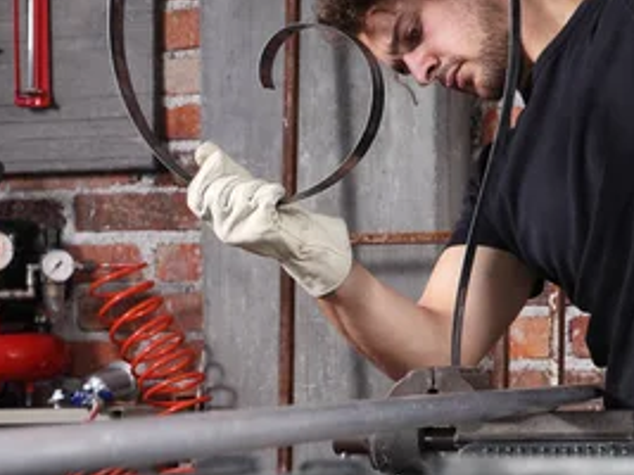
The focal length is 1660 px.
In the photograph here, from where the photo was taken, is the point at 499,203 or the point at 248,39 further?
the point at 248,39

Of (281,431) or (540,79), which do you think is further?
(540,79)

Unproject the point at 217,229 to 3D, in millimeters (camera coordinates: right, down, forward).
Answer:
(-115, -10, 1918)

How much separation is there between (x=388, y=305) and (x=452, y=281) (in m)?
0.14

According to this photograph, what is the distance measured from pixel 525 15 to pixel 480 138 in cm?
61

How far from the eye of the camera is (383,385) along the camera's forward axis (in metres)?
2.57

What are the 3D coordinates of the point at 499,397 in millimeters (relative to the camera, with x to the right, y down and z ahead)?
(118, 104, 1091)

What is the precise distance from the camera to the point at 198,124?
274 cm

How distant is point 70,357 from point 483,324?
0.91 meters

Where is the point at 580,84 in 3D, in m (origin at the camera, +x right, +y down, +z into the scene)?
(0.28, -0.16, 1.81)

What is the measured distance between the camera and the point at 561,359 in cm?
250

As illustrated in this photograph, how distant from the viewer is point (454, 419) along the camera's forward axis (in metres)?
0.92

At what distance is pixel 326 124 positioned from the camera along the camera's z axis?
2.62 m

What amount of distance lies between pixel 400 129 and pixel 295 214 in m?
0.65

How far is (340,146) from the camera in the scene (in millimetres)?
2616

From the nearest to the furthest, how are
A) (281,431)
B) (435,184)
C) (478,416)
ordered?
(281,431), (478,416), (435,184)

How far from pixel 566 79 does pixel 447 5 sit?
1.02ft

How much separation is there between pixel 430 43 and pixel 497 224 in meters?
0.26

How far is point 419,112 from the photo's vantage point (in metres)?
2.55

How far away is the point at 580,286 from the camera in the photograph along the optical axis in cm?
190

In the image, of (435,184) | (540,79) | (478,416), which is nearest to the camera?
(478,416)

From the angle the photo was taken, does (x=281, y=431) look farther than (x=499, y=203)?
No

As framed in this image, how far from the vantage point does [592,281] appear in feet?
6.17
